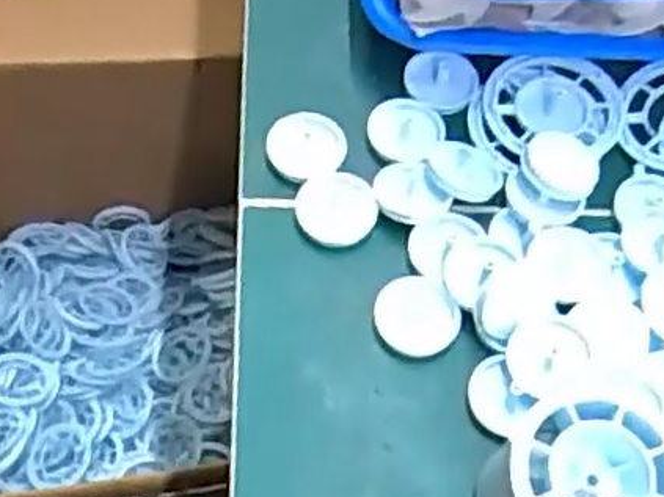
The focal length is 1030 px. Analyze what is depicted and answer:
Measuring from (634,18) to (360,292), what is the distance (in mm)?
164

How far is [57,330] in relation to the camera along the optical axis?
955mm

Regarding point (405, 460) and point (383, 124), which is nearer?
point (405, 460)

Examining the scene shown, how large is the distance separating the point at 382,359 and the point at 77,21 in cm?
69.6

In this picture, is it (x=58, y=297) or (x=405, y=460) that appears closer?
(x=405, y=460)

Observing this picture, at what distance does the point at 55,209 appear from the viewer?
986 millimetres

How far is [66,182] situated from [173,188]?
9.7 centimetres

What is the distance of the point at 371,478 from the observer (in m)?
0.356

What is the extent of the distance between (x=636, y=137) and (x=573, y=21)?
5.5 centimetres

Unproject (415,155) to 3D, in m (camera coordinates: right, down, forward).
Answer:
(0.034, -0.038, 0.423)

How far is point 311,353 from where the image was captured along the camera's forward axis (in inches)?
14.95

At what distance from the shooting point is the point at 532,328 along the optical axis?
0.372m

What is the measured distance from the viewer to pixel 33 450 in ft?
2.831

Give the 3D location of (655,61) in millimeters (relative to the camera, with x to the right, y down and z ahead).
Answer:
(135, -78, 433)

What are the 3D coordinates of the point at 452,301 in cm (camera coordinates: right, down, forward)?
(4.5, 2.0, 38.6)

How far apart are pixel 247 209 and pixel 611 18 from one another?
0.171 metres

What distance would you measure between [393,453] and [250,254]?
9.7 centimetres

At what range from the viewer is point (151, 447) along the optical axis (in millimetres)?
903

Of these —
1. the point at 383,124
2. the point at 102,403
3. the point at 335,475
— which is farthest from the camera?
the point at 102,403

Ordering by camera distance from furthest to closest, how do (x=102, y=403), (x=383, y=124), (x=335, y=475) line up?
(x=102, y=403)
(x=383, y=124)
(x=335, y=475)

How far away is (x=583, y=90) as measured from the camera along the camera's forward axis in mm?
436

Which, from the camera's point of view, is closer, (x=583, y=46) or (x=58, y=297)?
(x=583, y=46)

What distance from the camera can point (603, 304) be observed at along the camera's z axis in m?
0.383
